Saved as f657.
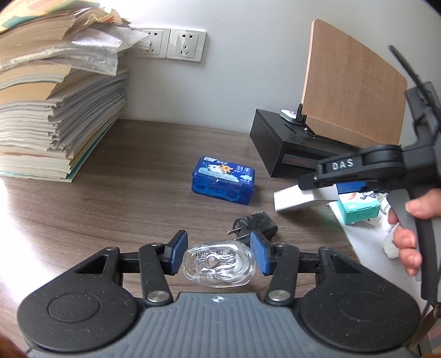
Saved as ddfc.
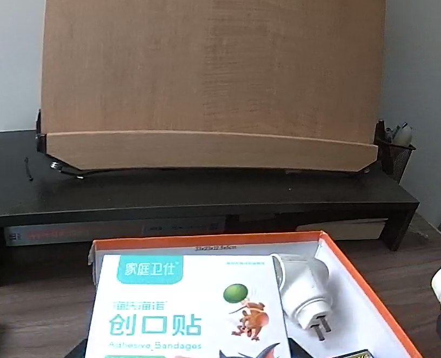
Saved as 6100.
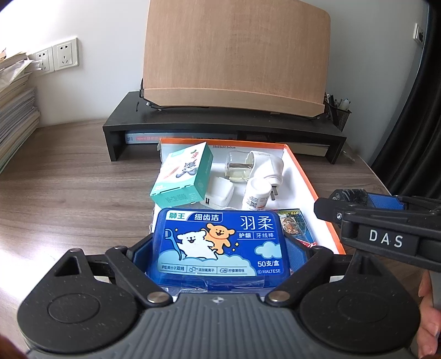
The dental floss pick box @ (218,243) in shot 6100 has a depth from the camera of 5 inches.
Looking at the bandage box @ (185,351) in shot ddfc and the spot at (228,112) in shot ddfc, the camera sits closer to the bandage box @ (185,351) in shot ddfc.
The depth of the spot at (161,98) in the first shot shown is 18 inches.
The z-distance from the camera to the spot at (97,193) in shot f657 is 10 inches.
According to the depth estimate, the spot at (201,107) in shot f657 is 19 inches from the camera.
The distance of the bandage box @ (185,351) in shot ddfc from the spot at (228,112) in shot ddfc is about 12 inches.
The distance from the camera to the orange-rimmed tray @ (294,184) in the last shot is 13 inches.
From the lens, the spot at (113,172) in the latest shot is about 13 inches away.
